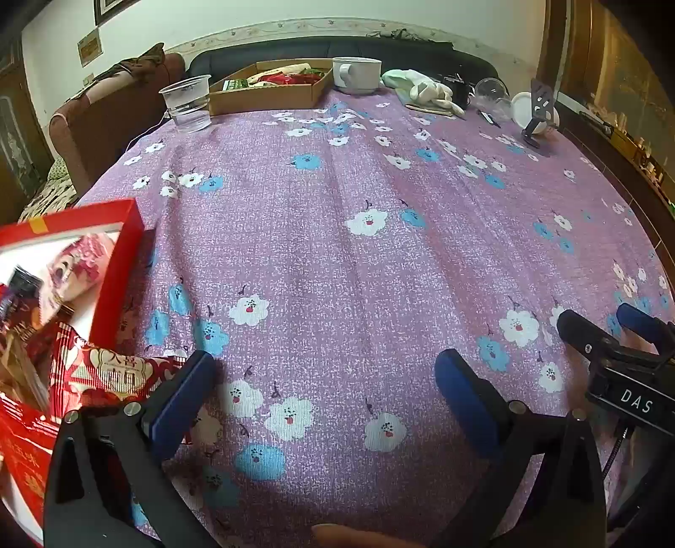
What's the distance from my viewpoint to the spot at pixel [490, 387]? 0.073 m.
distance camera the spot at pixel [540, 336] 0.111 m.
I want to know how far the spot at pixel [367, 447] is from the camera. 0.089 m.
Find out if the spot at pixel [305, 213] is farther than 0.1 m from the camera Yes.
